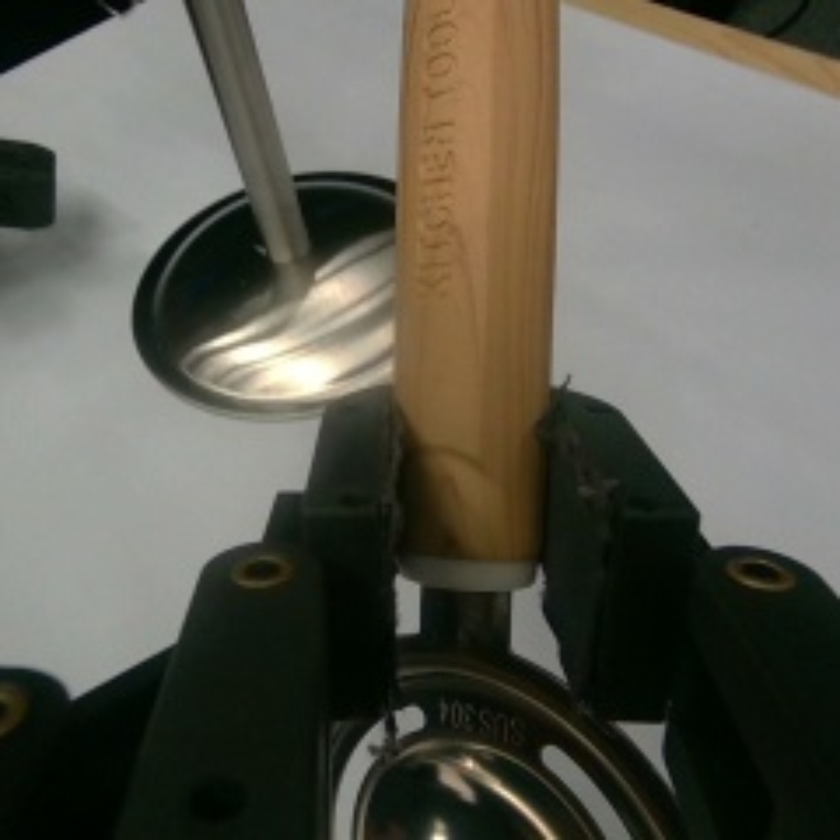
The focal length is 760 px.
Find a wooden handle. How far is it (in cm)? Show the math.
Pixel: (477, 162)
Opposite edges: (400, 295), (551, 295)
Apparent span = 551 − 400 = 151 px
Real span ≈ 2.0 cm
Distance = focal length × real span ÷ apparent span = 760 × 2.0 ÷ 151 = 10.1 cm
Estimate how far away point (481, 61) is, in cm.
9.8
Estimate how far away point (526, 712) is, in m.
0.089
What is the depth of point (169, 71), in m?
0.453
